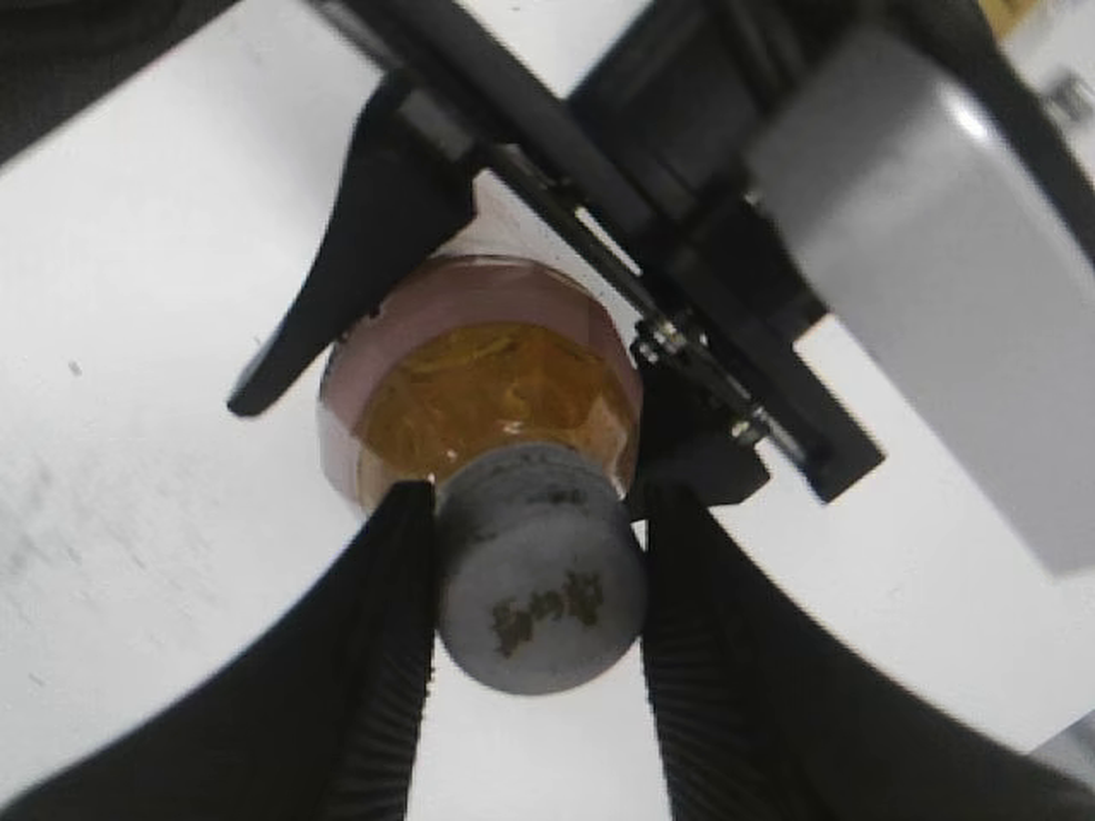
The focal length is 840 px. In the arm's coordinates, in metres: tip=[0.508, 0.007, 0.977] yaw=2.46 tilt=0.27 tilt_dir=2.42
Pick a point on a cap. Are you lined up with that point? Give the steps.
Cap: at (539, 590)
Spot straight below the gripper: (543, 555)
Error right in the image: about -0.005 m
Error up in the image: about 0.006 m (measured in the arm's xy plane; from this camera angle, the point appears below the landing spot)
Image right, in the arm's axes = (cos(yaw), sin(yaw)) = (cos(2.46), sin(2.46)) = (-0.777, 0.630)
Image up, in the arm's axes = (-sin(yaw), cos(yaw)) = (-0.630, -0.777)
Move = error right * image right + error up * image up = -0.005 * (-0.777, 0.630) + 0.006 * (-0.630, -0.777) = (0.000, -0.008) m
Goal = tip + move = (0.508, 0.007) + (0.000, -0.008) = (0.508, -0.001) m
Length of the move = sqrt(0.000^2 + (-0.008)^2) = 0.008 m
Lined up (within 0.02 m)? 0.008 < 0.02, so yes
